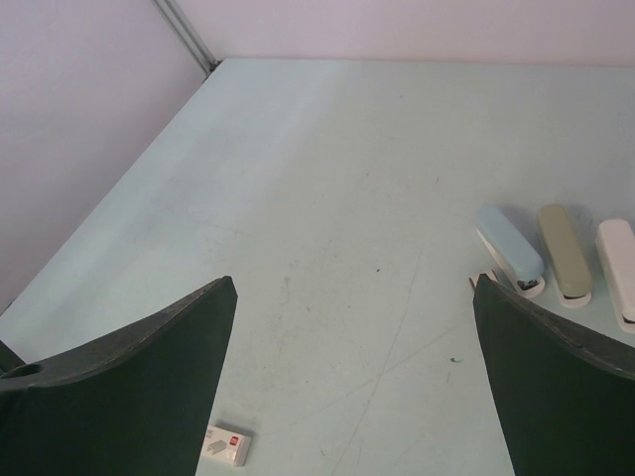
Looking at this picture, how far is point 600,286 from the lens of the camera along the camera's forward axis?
0.394 meters

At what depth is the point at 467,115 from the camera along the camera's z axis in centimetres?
59.4

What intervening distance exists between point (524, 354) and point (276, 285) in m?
0.479

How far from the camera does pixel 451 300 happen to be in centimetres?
45.2

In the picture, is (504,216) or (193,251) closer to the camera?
(504,216)

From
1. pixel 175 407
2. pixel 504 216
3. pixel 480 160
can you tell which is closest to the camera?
pixel 175 407

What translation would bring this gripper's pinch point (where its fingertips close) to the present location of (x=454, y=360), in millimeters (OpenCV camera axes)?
(125, 106, 268)

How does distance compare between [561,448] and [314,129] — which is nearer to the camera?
[561,448]

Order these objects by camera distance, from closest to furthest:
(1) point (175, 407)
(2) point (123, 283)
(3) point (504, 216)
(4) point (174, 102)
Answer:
(1) point (175, 407) → (3) point (504, 216) → (2) point (123, 283) → (4) point (174, 102)

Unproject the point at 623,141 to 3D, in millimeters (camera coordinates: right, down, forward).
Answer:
(360, -114, 468)

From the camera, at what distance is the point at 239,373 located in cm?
51.6

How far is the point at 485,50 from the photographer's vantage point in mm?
626

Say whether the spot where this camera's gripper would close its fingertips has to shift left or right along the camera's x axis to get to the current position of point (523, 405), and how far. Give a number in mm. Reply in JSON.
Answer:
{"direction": "right", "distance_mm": 38}

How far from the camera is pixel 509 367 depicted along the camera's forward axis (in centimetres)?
11.0

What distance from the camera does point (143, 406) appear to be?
0.291ft

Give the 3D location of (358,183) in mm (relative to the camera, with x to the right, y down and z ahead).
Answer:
(60, -77, 606)

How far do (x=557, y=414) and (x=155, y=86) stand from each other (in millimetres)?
1044

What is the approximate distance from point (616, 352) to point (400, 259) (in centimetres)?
43.2

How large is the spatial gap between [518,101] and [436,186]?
17.6 cm

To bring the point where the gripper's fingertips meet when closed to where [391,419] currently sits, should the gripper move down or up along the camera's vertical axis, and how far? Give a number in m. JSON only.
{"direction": "down", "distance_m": 0.161}

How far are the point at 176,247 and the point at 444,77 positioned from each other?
1.639ft

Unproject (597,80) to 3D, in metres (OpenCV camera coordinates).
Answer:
(0.372, -0.209, 0.531)

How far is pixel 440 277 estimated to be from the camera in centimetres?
47.4

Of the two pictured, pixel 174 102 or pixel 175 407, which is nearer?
pixel 175 407

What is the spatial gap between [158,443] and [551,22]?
653 millimetres

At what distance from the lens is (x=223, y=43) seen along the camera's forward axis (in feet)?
3.155

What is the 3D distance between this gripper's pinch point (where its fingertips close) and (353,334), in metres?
0.344
